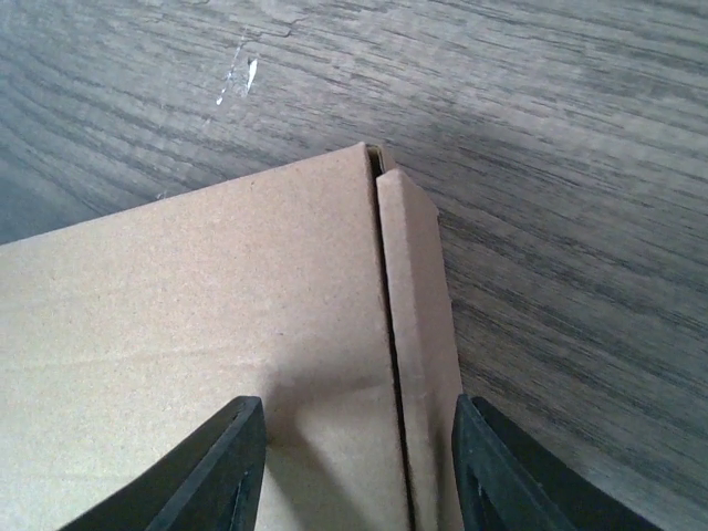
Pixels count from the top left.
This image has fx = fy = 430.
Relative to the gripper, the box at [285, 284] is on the left.
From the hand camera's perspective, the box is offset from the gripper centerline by 2.6cm up.
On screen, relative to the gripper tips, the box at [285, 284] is higher.
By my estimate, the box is 9.8cm from the camera.
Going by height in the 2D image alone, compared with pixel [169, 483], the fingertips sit higher.
